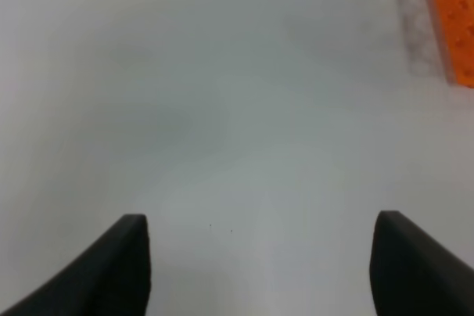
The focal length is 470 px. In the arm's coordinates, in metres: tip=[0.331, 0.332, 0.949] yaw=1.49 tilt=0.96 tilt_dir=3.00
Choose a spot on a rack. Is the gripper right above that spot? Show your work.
Rack: at (468, 19)
Going straight down, the gripper lands: below the image
Error right in the image ≈ 0.224 m
Error up in the image ≈ 0.287 m
Image right, in the arm's axes = (cos(yaw), sin(yaw)) = (cos(1.49), sin(1.49)) = (0.081, 0.997)
Image up, in the arm's axes = (-sin(yaw), cos(yaw)) = (-0.997, 0.081)
Move = error right × image right + error up × image up = 0.224 × (0.081, 0.997) + 0.287 × (-0.997, 0.081) = (-0.268, 0.247) m
Target = tip + move = (0.331, 0.332) + (-0.268, 0.247) = (0.063, 0.579) m
Length of the move = √((-0.268)² + 0.247²) = 0.364 m
Lined up (within 0.02 m)? 0.364 ≥ 0.02, so no
